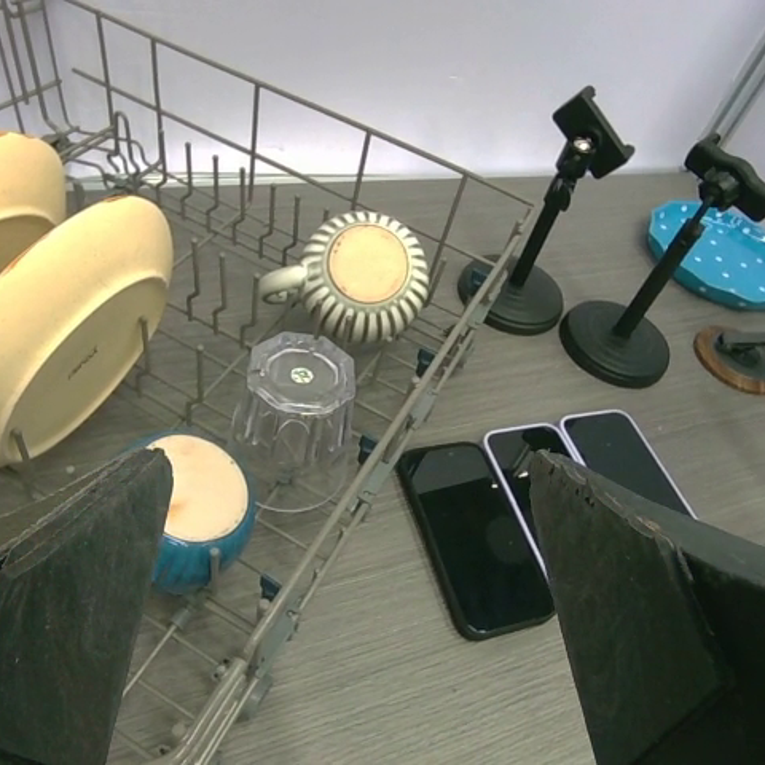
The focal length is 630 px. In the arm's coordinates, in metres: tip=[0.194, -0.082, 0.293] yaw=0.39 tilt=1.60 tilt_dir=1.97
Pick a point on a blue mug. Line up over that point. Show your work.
Blue mug: pixel (211, 513)
Spot straight below the gripper: (271, 739)
Error right in the image ≈ -0.044 m
Error up in the image ≈ 0.077 m
Image right, in the arm's axes = (cos(yaw), sin(yaw)) = (cos(0.39), sin(0.39)) = (0.925, 0.380)
Image up, in the arm's axes = (-sin(yaw), cos(yaw)) = (-0.380, 0.925)
Move = error right · image right + error up · image up = -0.044 · (0.925, 0.380) + 0.077 · (-0.380, 0.925) = (-0.070, 0.055) m
Goal = tip + move = (0.194, -0.082) + (-0.070, 0.055) = (0.124, -0.027) m
Length of the move = √((-0.070)² + 0.055²) = 0.089 m
Lined up before the move (within 0.02 m)? 0.089 ≥ 0.02, so no
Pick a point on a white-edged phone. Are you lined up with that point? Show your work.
White-edged phone: pixel (608, 442)
Spot straight below the gripper: (271, 739)
Error right in the image ≈ 0.266 m
Error up in the image ≈ 0.231 m
Image right, in the arm's axes = (cos(yaw), sin(yaw)) = (cos(0.39), sin(0.39)) = (0.925, 0.380)
Image up, in the arm's axes = (-sin(yaw), cos(yaw)) = (-0.380, 0.925)
Move = error right · image right + error up · image up = 0.266 · (0.925, 0.380) + 0.231 · (-0.380, 0.925) = (0.158, 0.315) m
Goal = tip + move = (0.194, -0.082) + (0.158, 0.315) = (0.352, 0.233) m
Length of the move = √(0.158² + 0.315²) = 0.352 m
Lined up (within 0.02 m)? 0.352 ≥ 0.02, so no
